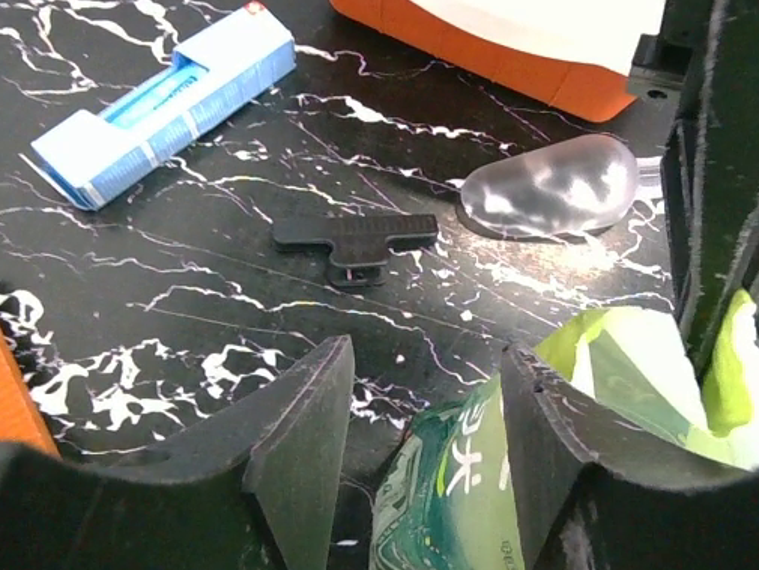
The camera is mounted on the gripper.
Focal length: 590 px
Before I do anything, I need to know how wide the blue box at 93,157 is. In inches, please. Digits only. 1.7
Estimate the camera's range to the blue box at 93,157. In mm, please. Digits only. 321
